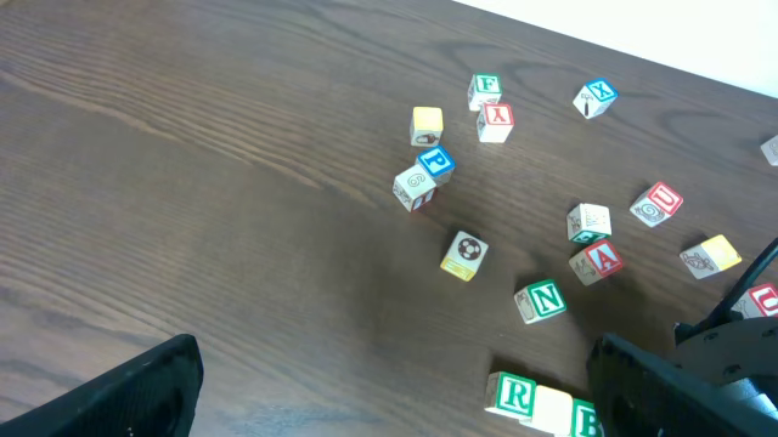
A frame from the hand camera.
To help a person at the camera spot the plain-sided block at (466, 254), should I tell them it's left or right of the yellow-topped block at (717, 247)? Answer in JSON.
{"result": "left"}

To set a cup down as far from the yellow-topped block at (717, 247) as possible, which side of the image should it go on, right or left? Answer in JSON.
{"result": "left"}

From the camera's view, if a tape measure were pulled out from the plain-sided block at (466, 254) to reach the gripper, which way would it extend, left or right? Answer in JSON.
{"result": "left"}

